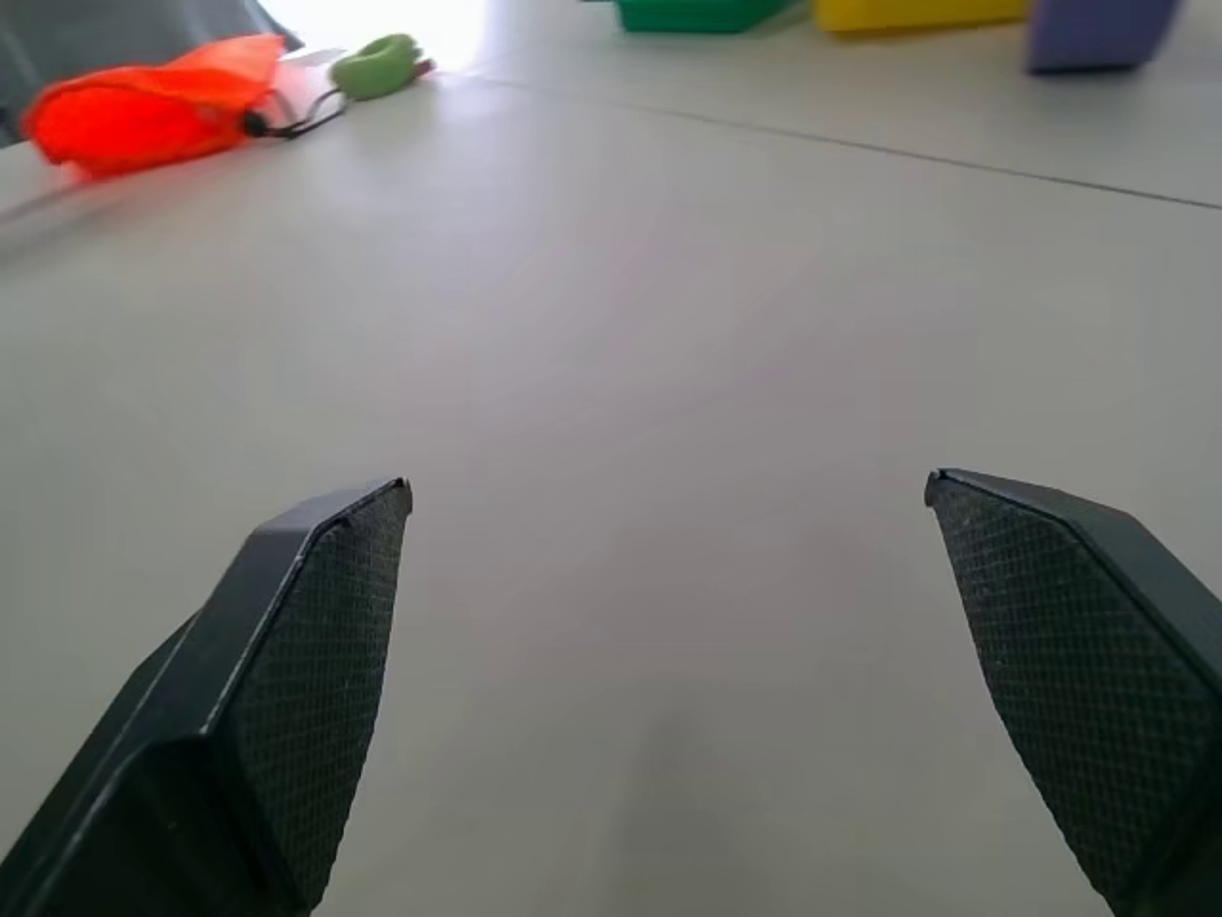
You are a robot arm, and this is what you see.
<question>How wide should I open the fingers to get around the fabric @ x=125, y=119?
a: 29.8 cm
b: 6.5 cm
c: 18.0 cm
d: 10.8 cm</question>
<answer>b: 6.5 cm</answer>
<question>The fabric @ x=125, y=119 — real length?
a: 15.7 cm
b: 3.6 cm
c: 7.6 cm
d: 1.8 cm</question>
<answer>a: 15.7 cm</answer>
<question>What's the distance from my viewpoint to the fabric @ x=125, y=119?
a: 48.5 cm
b: 84.4 cm</question>
<answer>a: 48.5 cm</answer>
